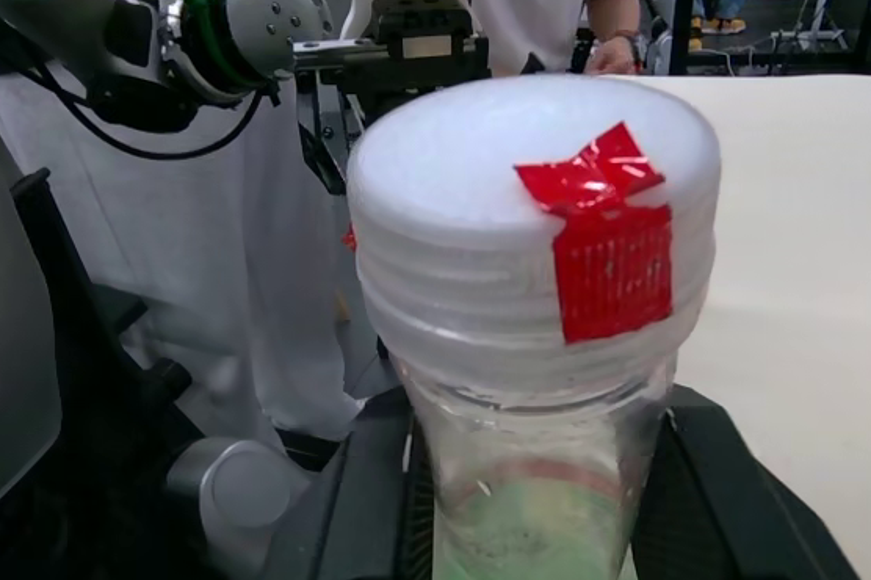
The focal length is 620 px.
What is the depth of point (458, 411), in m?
0.07
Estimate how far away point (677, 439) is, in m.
0.07
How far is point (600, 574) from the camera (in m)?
0.08
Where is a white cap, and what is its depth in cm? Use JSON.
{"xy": [456, 270], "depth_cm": 5.5}
